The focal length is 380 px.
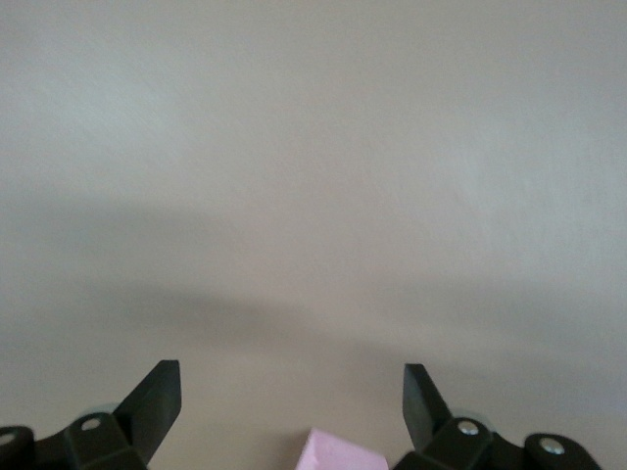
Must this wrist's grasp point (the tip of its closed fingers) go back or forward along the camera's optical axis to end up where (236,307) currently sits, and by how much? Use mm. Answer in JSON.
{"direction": "forward", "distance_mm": 129}

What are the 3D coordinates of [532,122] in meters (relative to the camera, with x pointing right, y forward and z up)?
(0.158, 0.275, 0.085)

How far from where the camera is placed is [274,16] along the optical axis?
0.271m

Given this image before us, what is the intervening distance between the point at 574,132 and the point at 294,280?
23.3 cm

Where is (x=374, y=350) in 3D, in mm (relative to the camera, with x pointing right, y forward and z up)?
(45, 294, -86)

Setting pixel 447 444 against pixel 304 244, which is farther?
pixel 304 244

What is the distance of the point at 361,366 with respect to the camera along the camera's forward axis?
0.296 m

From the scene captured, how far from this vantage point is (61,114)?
28.1cm

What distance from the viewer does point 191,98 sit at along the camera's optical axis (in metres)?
0.278

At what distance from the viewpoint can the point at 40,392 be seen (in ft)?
0.992

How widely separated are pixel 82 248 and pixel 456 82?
0.306 m

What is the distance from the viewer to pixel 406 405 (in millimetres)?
146

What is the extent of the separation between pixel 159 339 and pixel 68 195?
13.0cm

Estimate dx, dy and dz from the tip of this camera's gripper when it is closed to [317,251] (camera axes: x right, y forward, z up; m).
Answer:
(0.011, 0.123, 0.053)

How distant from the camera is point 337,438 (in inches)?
11.90

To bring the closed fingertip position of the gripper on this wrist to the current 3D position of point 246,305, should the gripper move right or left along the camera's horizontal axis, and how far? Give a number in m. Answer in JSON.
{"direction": "left", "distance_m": 0.044}

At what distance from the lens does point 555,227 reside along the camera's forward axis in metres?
0.282

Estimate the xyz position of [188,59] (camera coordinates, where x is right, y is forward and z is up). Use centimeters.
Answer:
(-9.3, 27.5, 13.1)

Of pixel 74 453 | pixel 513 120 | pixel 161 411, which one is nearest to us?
pixel 74 453

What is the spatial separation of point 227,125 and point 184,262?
10.8 centimetres

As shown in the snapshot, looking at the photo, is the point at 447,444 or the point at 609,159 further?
the point at 609,159

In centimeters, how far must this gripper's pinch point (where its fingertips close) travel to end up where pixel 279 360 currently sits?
13.8

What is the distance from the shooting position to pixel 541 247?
0.932 ft

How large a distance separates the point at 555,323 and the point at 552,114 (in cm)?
15.7

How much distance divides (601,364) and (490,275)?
113 mm

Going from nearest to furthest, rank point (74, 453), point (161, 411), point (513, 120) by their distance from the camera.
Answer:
point (74, 453) < point (161, 411) < point (513, 120)
